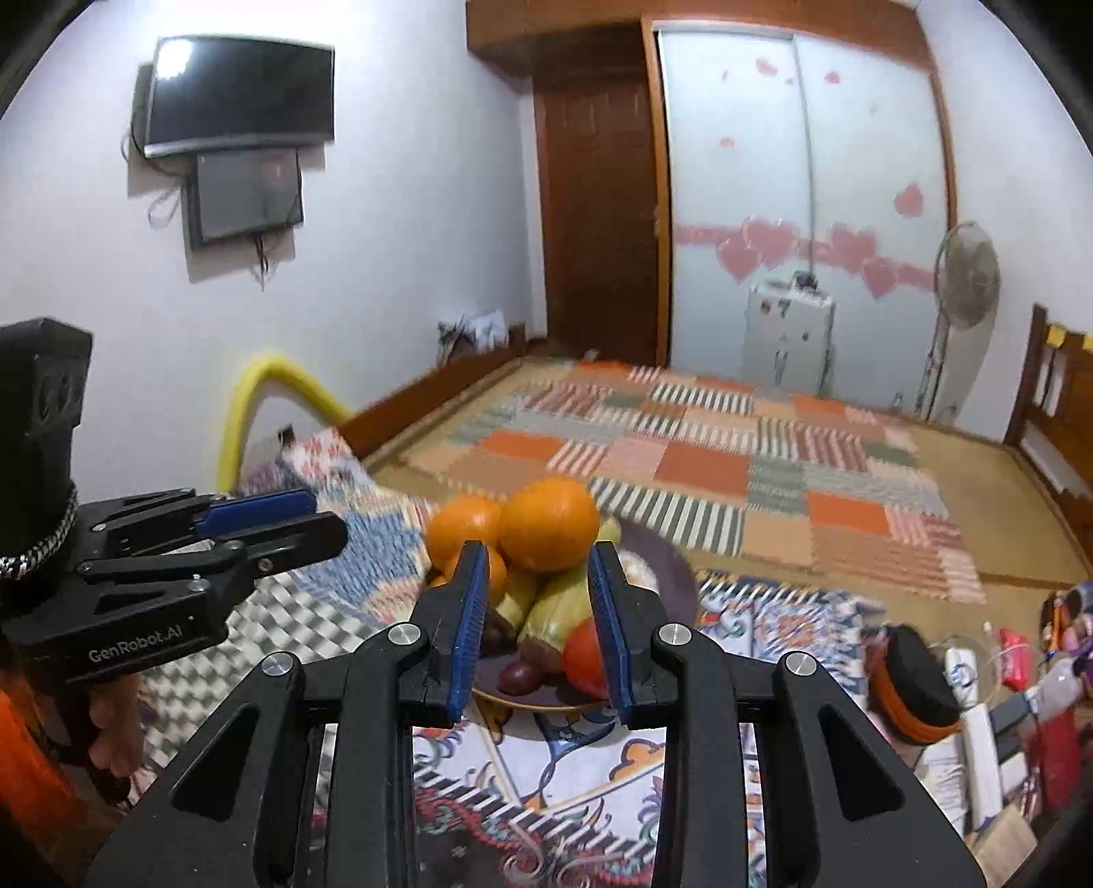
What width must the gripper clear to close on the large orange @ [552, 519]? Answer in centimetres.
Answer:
5.9
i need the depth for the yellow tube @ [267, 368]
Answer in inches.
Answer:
45.4
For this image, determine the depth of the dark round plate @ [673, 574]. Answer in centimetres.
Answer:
28.2
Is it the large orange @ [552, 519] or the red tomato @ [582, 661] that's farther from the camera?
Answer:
large orange
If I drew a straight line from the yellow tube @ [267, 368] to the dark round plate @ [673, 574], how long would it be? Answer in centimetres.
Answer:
134.5
